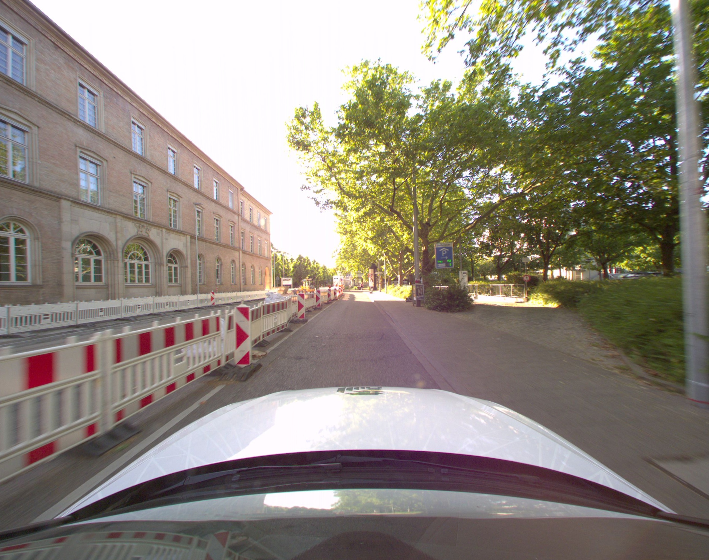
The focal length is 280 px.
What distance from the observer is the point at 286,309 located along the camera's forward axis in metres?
9.09

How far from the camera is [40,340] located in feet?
31.8

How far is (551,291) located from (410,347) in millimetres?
11188

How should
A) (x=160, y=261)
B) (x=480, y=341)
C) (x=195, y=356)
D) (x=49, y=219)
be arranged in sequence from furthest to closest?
1. (x=160, y=261)
2. (x=49, y=219)
3. (x=480, y=341)
4. (x=195, y=356)

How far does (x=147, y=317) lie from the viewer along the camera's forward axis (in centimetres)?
1540

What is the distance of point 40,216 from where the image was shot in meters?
12.3

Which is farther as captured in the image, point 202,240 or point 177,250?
point 202,240

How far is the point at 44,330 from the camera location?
10.4 metres

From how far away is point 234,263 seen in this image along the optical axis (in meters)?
31.2

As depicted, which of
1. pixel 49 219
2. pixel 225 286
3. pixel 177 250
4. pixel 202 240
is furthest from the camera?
pixel 225 286

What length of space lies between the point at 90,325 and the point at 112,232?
666 cm

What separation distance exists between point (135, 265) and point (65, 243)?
493 centimetres

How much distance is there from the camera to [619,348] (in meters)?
5.07

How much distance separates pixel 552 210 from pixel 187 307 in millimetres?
25086

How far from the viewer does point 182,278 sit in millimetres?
22275

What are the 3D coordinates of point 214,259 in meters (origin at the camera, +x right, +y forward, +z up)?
(-13.69, 26.92, 1.94)

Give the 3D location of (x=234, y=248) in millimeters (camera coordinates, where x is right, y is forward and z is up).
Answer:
(-13549, 31093, 3520)

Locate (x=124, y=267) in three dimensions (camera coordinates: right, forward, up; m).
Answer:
(-13.83, 16.62, 0.72)

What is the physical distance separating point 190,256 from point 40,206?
1080cm

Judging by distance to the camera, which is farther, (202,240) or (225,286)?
(225,286)

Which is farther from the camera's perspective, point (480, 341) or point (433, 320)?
point (433, 320)

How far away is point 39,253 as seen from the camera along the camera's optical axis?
40.0ft

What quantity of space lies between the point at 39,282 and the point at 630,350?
65.3 feet
